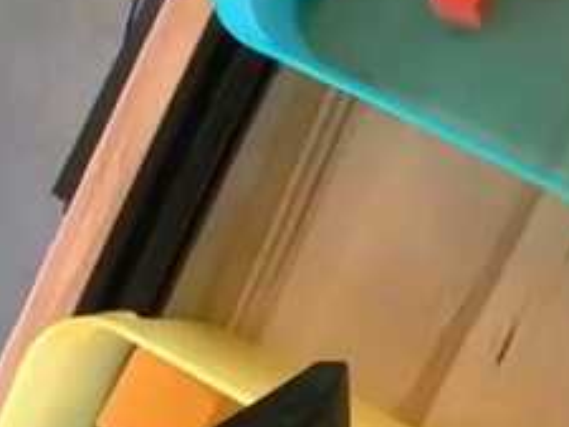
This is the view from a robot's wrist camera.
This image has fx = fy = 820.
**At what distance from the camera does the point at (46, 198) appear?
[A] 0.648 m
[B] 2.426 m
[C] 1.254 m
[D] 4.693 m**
C

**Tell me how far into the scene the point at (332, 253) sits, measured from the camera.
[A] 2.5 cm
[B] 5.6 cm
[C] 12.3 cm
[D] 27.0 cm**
D

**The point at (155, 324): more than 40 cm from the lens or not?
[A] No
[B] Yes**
A

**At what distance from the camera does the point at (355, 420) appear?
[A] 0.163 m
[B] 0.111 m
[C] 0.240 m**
C

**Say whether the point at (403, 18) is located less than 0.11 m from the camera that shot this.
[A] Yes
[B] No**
B

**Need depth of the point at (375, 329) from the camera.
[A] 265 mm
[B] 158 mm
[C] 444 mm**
A

